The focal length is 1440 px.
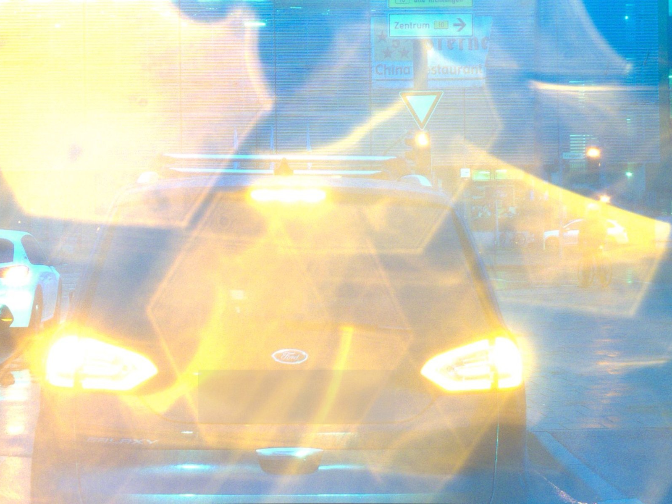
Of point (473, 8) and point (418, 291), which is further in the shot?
point (473, 8)

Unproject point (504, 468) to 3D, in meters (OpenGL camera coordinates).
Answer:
(0.56, -0.72, -4.78)

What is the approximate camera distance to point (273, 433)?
4.70m

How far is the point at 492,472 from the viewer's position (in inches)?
186

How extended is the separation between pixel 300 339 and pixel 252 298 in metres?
0.21

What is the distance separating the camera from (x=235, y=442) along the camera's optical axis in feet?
15.4

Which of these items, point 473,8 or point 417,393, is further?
point 473,8

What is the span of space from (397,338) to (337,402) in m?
0.29

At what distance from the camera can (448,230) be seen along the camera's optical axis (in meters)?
4.72

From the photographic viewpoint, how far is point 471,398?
4.81m

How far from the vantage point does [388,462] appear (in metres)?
4.66

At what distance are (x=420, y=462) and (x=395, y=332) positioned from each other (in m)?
0.43

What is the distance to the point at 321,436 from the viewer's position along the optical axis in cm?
470

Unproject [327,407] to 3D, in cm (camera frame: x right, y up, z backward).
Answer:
(-3, -50, -470)

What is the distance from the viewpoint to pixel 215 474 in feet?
15.2

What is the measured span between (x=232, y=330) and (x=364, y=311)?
1.44 feet

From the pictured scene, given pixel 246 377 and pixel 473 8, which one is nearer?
pixel 246 377

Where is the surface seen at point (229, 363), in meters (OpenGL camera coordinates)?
(-0.35, -0.36, -4.71)

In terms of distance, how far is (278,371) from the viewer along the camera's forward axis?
473 centimetres

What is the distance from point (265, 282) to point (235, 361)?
10.9 inches

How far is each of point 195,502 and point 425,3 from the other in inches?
911
